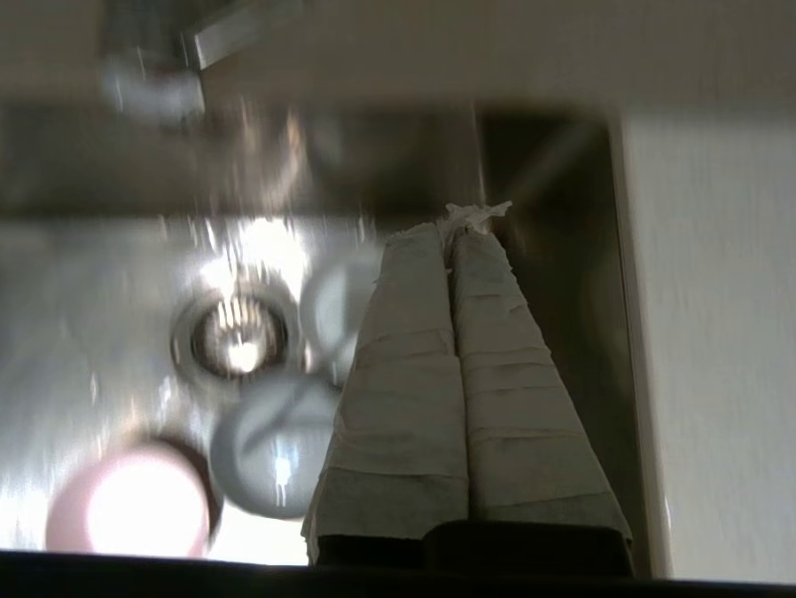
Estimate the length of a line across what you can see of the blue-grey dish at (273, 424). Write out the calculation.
Actual span ≈ 12.1 cm
Edge pixels: (251, 514), (287, 370)
Span in pixels = √((287 − 251)² + (514 − 370)²) = 148 px
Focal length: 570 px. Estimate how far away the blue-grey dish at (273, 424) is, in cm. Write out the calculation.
Depth = focal length × actual span / span in pixels = 570 × 12.1 / 148 = 46.6 cm
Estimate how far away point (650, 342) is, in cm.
31.7
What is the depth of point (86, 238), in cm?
49.9
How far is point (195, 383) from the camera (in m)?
0.492
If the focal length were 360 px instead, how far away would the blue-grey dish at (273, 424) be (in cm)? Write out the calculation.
Depth = focal length × actual span / span in pixels = 360 × 12.1 / 148 = 29.4 cm
